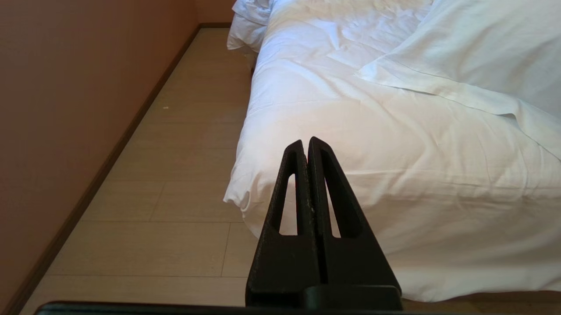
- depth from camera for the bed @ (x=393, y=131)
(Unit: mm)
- Roughly 452 mm.
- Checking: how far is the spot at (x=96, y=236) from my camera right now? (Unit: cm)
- Looks like 100.0 cm.
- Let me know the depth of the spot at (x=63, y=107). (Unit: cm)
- About 99.6 cm.
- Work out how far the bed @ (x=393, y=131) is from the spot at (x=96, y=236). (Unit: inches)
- 41.4 in or so.
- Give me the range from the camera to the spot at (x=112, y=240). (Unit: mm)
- Close to 986 mm.
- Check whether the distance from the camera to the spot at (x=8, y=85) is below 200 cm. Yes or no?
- Yes
